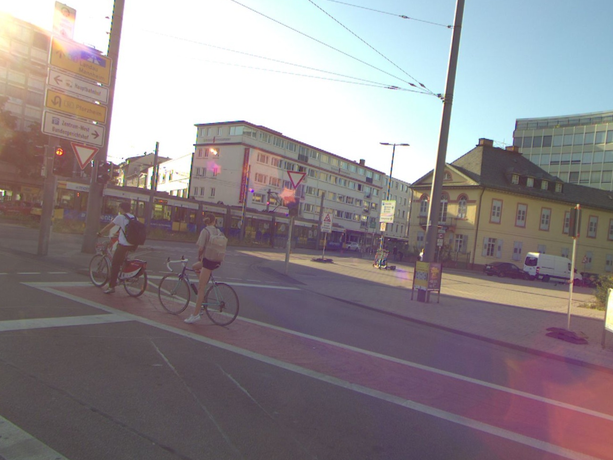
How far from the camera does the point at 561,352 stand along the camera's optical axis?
8.99 meters

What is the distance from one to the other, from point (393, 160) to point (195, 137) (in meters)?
45.0

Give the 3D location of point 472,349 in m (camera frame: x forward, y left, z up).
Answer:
(8.52, -3.09, -2.15)

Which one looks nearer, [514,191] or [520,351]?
[520,351]

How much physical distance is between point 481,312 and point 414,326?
453 cm

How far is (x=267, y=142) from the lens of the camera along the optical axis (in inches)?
2760

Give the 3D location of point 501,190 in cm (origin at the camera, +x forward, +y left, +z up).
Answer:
(5020, -2131, 414)

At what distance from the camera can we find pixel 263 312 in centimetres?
966

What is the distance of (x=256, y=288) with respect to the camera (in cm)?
1365

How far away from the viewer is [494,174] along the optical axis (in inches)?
2079

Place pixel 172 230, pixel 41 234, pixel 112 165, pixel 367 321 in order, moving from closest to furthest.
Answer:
pixel 367 321 → pixel 112 165 → pixel 41 234 → pixel 172 230

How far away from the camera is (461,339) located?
9.46m

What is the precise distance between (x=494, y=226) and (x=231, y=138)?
37383 mm

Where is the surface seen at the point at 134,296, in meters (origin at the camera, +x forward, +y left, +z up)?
(9.06, 3.31, -1.25)

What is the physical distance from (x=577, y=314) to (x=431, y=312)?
6457 millimetres

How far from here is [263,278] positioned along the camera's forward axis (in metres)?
16.7

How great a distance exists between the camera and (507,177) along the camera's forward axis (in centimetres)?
5300

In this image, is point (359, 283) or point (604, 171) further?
point (604, 171)

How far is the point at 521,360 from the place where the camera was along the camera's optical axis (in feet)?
26.8

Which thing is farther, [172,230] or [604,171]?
[604,171]

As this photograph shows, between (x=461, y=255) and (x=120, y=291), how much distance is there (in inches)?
1824

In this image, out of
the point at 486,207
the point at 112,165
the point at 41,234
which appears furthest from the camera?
the point at 486,207

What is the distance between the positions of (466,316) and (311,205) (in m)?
67.4
